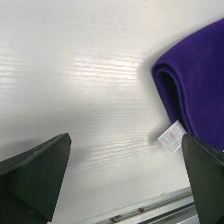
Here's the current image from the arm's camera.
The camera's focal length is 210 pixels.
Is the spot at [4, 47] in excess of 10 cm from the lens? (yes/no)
Yes.
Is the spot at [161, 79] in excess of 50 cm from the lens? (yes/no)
No.
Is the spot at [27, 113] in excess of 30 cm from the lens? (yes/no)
No.
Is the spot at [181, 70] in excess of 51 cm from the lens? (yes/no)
No.
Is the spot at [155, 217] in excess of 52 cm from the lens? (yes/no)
No.
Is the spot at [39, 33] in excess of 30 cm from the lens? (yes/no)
No.
